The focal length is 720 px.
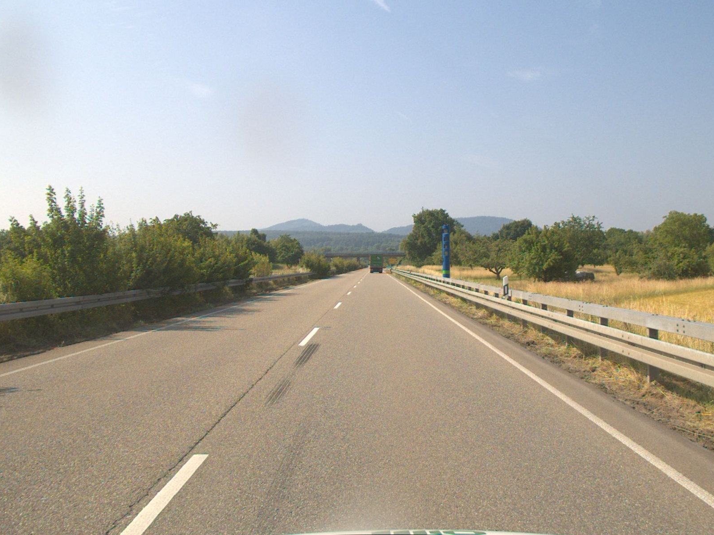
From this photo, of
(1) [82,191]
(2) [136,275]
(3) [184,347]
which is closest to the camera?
(3) [184,347]

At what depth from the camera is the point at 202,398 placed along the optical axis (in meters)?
8.20

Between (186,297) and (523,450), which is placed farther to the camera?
(186,297)

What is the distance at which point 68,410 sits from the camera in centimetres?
764

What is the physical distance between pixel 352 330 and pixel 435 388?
8161 mm

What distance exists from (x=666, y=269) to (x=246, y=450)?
234 ft

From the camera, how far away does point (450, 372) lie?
10.4 metres

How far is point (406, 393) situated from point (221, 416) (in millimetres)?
2346

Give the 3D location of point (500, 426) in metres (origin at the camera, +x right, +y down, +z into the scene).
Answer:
(1.38, 1.46, 6.87)

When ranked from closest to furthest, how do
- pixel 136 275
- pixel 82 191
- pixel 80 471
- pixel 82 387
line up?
1. pixel 80 471
2. pixel 82 387
3. pixel 82 191
4. pixel 136 275

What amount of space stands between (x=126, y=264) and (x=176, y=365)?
846cm

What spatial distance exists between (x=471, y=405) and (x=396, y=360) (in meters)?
3.81

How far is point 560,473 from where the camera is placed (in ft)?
17.5

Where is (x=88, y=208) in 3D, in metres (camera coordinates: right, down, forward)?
(-6.66, -1.40, 18.21)

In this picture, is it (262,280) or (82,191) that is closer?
(82,191)

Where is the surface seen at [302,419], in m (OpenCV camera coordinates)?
(-0.54, 1.44, 7.18)

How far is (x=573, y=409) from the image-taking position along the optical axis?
7.66 m

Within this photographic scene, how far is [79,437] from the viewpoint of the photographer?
653 cm

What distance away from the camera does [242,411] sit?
7.71m

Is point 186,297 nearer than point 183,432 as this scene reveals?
No

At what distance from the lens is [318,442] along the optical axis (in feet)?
20.5

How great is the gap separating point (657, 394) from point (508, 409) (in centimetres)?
251

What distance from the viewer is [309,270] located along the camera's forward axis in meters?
76.8
